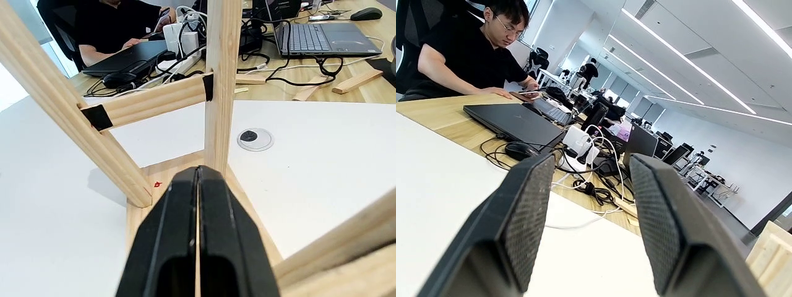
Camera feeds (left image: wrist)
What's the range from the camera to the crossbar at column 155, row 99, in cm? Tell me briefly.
The camera is 16.3 cm from the crossbar at column 155, row 99.
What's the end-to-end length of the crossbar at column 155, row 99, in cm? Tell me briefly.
It measures roughly 11.0 cm.
